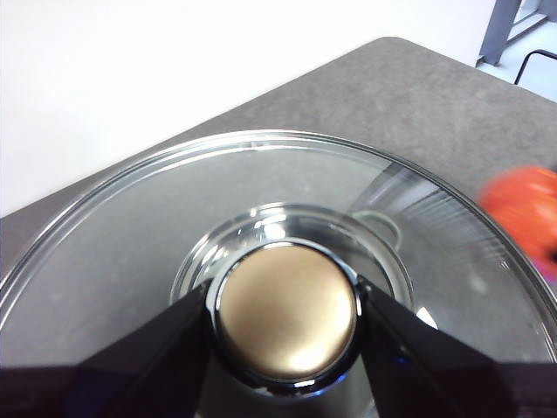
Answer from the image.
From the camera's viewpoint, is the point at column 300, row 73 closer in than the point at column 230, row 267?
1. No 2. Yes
1. No
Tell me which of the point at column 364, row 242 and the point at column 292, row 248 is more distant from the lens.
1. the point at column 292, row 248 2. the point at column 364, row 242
2. the point at column 364, row 242
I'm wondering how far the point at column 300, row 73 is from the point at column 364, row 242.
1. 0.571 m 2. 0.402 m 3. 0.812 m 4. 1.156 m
3. 0.812 m
